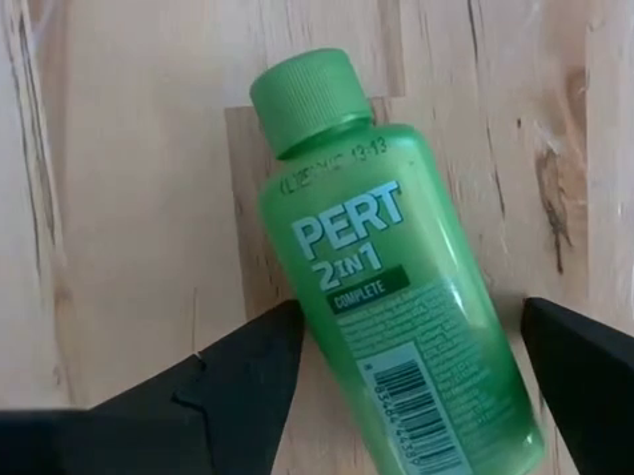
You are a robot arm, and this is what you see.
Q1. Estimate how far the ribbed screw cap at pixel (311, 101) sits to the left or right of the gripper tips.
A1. Left by 1 in.

